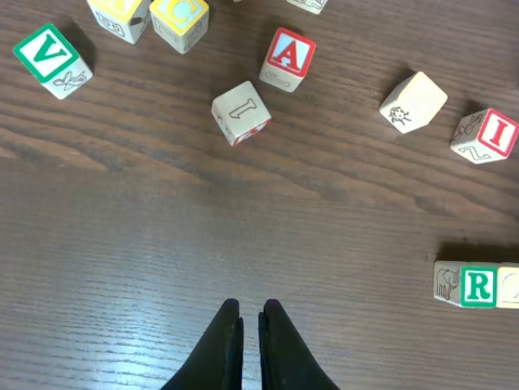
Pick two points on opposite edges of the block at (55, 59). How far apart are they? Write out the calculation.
Physical size ≈ 2.9 cm
Edges: (36, 77), (71, 46)
Apparent size = √((71 - 36)² + (77 - 46)²) = 47 px
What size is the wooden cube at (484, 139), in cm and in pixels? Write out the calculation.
Physical size ≈ 4.2 cm
Edges: (473, 162), (498, 112)
Apparent size = √((498 - 473)² + (162 - 112)²) = 56 px
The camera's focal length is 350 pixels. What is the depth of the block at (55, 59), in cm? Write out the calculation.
Depth = focal length · physical size / apparent size = 350 · 2.9 / 47 = 21.6 cm
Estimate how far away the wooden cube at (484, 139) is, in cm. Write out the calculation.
Depth = focal length · physical size / apparent size = 350 · 4.2 / 56 = 26.2 cm
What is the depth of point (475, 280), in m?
0.251
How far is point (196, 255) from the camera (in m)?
0.257
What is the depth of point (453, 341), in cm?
28.1
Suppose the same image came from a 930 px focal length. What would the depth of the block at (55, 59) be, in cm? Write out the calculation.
Depth = focal length · physical size / apparent size = 930 · 2.9 / 47 = 57.4 cm
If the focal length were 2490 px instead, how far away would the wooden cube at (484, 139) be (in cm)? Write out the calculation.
Depth = focal length · physical size / apparent size = 2490 · 4.2 / 56 = 186.8 cm
